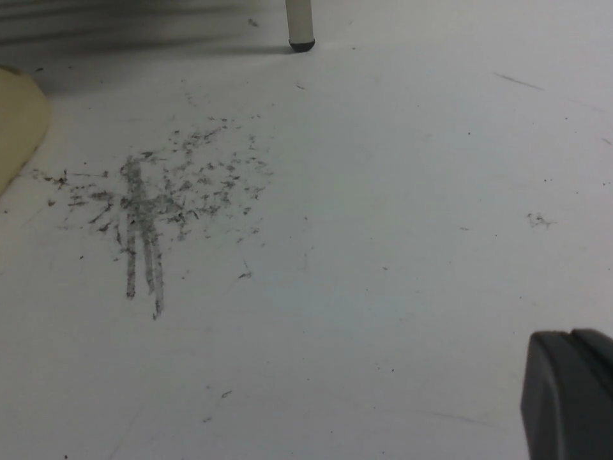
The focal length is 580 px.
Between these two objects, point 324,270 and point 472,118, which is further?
point 472,118

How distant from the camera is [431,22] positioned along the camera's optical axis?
50.7cm

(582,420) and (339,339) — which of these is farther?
(339,339)

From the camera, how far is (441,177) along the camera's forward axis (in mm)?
355

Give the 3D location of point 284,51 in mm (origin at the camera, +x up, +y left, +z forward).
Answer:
(152, 19, 495)

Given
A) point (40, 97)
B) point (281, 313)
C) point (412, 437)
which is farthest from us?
point (40, 97)

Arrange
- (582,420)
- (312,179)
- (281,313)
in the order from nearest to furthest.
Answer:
(582,420), (281,313), (312,179)

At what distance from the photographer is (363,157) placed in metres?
0.378

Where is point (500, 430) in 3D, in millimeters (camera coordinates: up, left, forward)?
(-83, -80, 237)

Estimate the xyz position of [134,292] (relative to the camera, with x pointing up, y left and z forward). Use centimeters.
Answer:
(-3.4, 9.2, 31.3)

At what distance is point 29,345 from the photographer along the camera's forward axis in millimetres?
295

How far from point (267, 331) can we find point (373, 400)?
0.208ft

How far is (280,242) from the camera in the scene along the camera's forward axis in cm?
33.0

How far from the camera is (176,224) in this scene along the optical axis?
13.77 inches

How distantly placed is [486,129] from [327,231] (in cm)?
13.9

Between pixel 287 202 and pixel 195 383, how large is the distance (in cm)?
12.8

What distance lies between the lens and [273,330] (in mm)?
285

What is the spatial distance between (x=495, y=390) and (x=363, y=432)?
61 mm

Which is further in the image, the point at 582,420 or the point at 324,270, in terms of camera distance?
the point at 324,270

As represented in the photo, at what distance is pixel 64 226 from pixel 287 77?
0.677 feet

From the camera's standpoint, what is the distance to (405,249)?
0.315 m

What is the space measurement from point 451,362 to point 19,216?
27.7 cm

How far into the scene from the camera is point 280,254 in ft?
1.057
